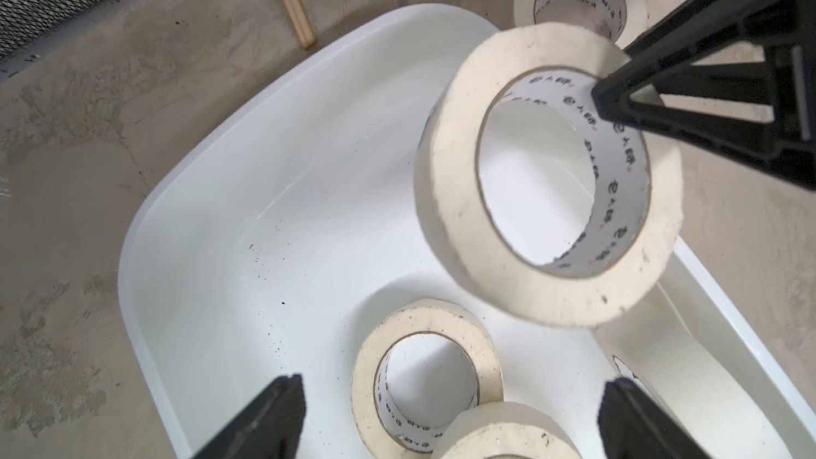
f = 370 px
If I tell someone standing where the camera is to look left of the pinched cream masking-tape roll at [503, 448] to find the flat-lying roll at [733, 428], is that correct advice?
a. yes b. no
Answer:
b. no
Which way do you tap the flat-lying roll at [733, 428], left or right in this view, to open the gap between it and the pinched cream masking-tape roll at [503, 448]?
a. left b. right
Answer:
b. right
